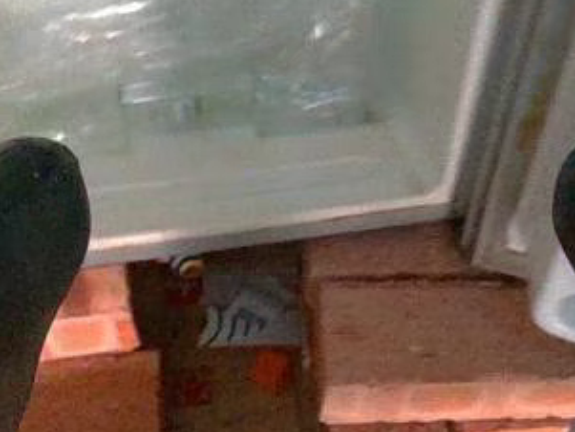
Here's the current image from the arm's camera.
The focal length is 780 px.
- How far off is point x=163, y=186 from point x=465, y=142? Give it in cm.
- 23.1 cm
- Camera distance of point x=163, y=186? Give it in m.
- 0.609 m
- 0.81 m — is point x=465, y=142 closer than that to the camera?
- yes
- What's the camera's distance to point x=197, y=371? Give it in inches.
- 30.9 in
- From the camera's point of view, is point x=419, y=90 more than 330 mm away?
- yes
